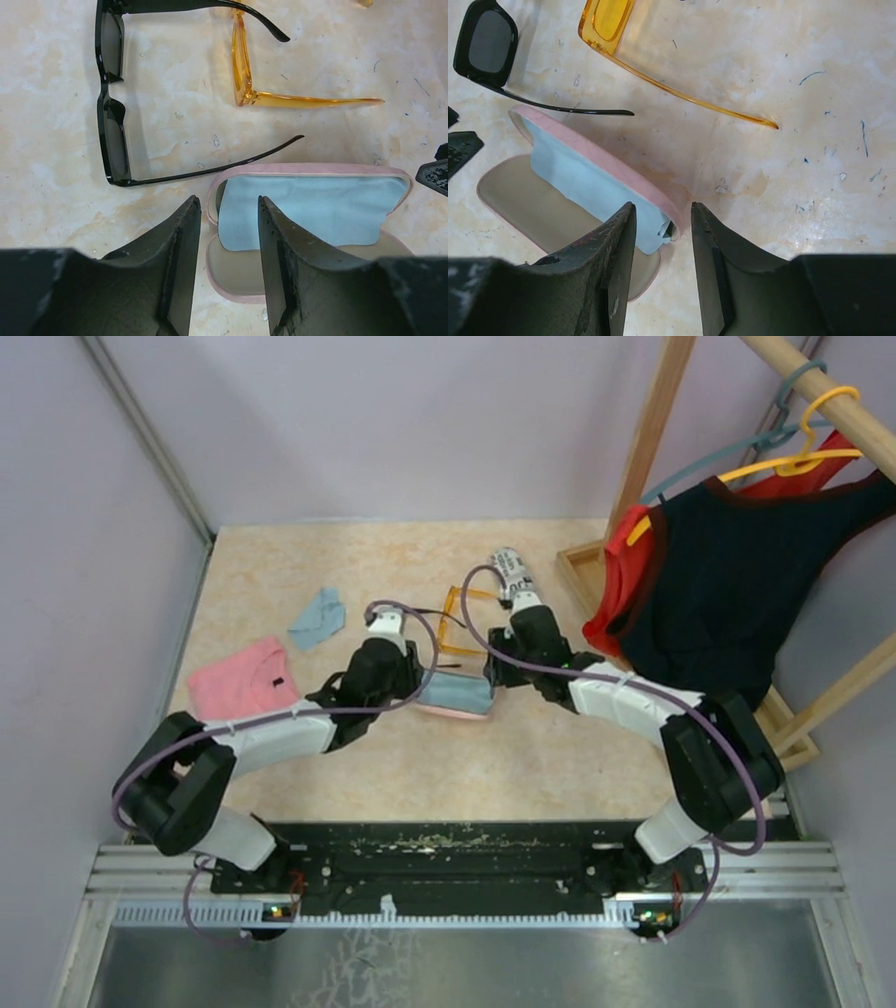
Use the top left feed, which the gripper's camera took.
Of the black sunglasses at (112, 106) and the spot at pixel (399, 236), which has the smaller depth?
the black sunglasses at (112, 106)
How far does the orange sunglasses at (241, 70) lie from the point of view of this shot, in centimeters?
21.2 centimeters
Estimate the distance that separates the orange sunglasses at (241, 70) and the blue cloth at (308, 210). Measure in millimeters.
122 millimeters
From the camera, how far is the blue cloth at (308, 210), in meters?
0.217 meters
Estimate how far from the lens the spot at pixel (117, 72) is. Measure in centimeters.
21.6 centimeters
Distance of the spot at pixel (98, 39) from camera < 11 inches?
yep
